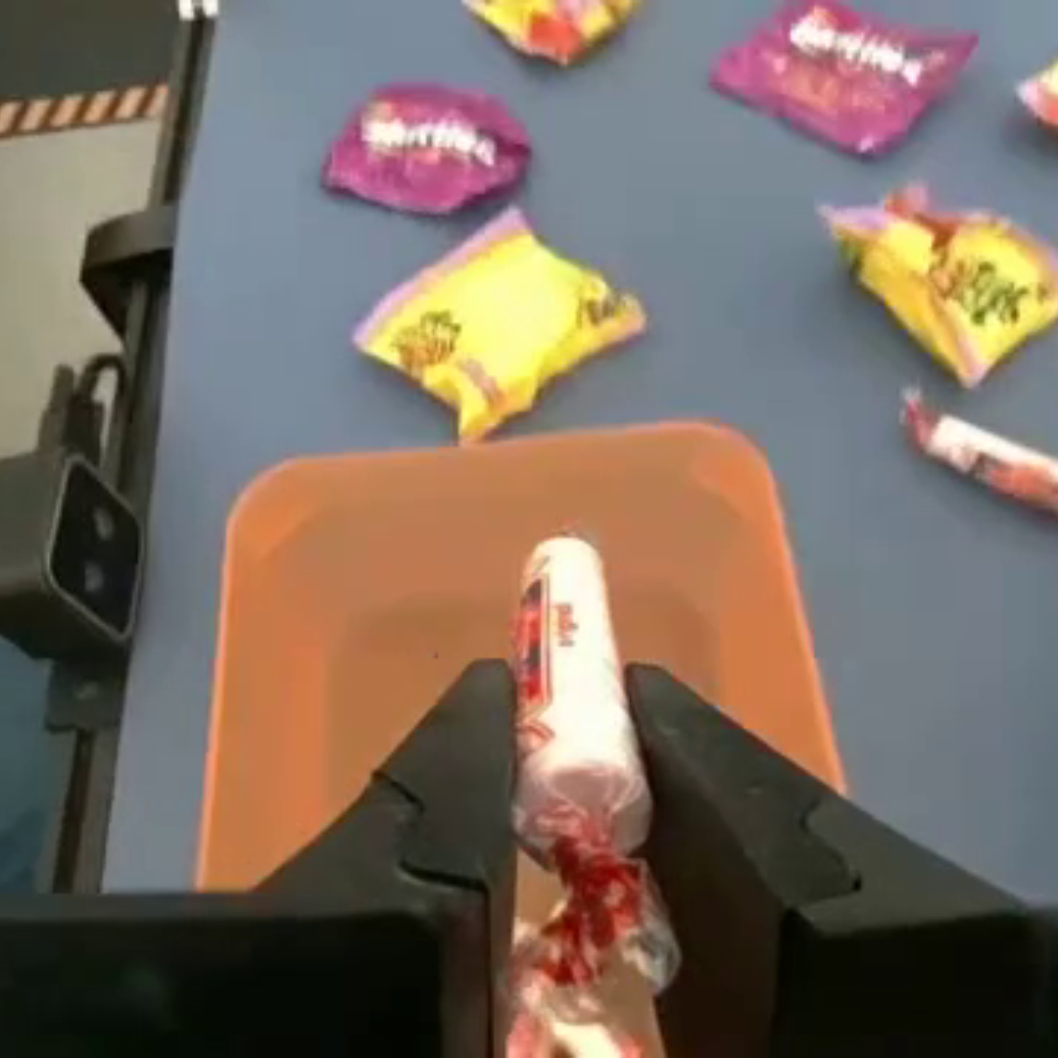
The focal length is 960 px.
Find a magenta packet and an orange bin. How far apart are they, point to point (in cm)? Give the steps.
Magenta packet: pixel (841, 72), depth ≈ 37.7 cm
Orange bin: pixel (383, 539), depth ≈ 25.4 cm
Gap across the image ≈ 25.0 cm
Depth gap = 37.7 − 25.4 = 12.3 cm
Distance = √(gap across the image² + depth gap²) = √(25.0² + 12.3²) = 27.9 cm
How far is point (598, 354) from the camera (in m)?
0.322
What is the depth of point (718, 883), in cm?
7.2
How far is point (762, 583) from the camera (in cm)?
22.1
